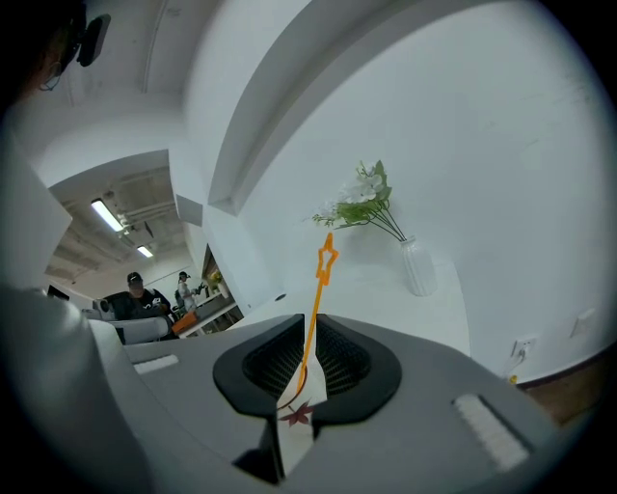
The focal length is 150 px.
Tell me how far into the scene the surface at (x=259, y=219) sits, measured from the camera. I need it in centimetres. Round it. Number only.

76

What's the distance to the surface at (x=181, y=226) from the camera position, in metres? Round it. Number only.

3.75

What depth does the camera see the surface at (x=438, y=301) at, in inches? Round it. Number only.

8

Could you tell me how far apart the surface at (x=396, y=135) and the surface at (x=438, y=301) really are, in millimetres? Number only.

371

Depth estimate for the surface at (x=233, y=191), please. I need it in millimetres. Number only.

876

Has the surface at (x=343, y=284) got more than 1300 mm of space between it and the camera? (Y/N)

N

